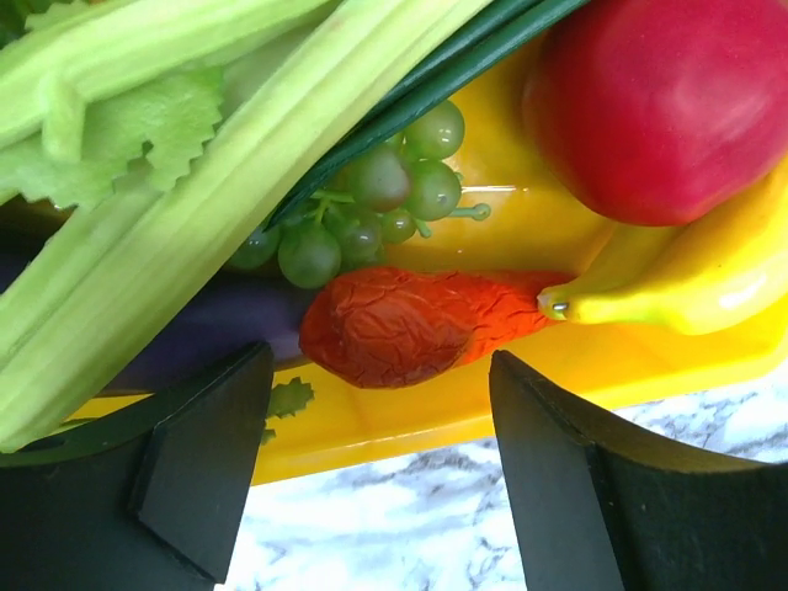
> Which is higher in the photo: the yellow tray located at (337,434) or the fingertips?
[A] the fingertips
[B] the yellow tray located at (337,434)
A
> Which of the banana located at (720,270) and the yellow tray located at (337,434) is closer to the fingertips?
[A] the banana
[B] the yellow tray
B
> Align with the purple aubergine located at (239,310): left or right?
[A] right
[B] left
B
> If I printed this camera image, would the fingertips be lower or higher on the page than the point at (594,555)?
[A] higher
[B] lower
A
